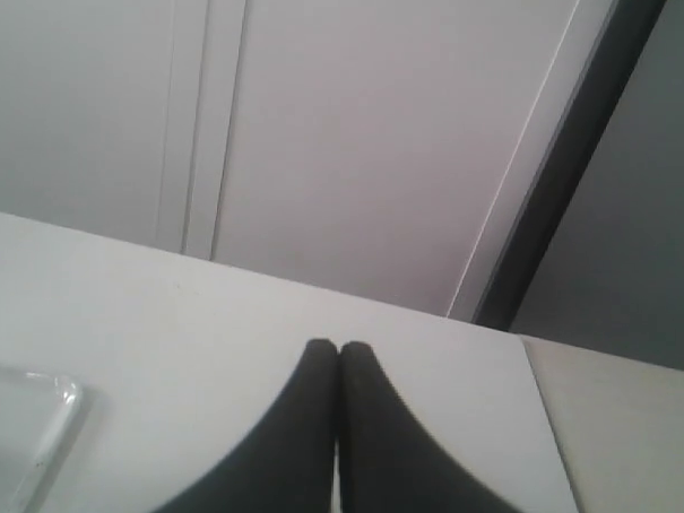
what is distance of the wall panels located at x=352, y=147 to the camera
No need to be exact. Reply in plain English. Roughly 109 cm from the viewpoint.
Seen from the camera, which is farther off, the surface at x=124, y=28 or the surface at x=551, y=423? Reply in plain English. Looks like the surface at x=124, y=28.
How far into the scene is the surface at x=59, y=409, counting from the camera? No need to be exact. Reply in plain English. Close to 49 cm.
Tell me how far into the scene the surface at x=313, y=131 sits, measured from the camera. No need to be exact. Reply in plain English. Roughly 109 cm.
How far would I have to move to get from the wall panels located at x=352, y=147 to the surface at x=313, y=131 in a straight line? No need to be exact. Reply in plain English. About 8 cm, straight-line.
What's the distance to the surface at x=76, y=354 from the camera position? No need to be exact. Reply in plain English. The depth is 55 cm.
